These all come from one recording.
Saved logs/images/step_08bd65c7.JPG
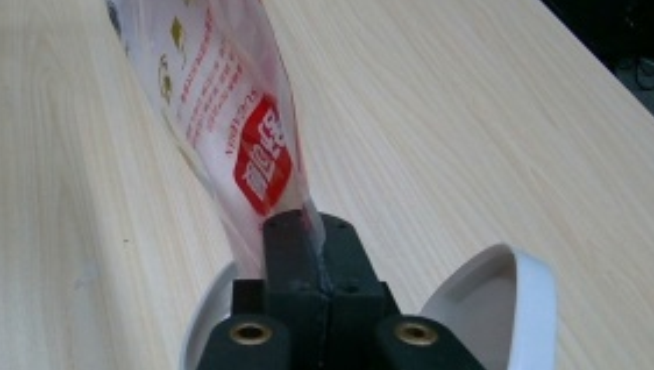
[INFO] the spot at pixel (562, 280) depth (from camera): 38.2 centimeters
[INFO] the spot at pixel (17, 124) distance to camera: 34.9 centimeters
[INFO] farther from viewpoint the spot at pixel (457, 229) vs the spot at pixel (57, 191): the spot at pixel (457, 229)
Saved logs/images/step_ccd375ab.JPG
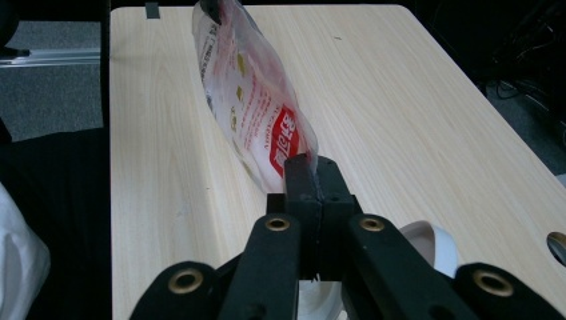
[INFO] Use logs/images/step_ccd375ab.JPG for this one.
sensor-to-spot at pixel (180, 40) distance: 45.8 centimeters
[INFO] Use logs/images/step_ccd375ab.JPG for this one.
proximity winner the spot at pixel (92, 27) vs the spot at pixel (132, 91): the spot at pixel (132, 91)
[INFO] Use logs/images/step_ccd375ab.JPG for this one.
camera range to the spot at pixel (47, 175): 37.9 centimeters
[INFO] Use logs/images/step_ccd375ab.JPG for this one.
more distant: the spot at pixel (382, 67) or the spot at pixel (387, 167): the spot at pixel (382, 67)
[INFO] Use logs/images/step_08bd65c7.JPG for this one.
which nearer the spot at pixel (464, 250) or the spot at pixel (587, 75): the spot at pixel (464, 250)
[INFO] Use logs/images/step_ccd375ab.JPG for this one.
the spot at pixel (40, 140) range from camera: 41.6 centimeters
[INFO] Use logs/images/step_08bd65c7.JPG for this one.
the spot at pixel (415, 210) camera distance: 38.8 centimeters
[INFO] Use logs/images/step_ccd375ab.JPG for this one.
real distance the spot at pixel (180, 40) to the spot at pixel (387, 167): 37.0 centimeters
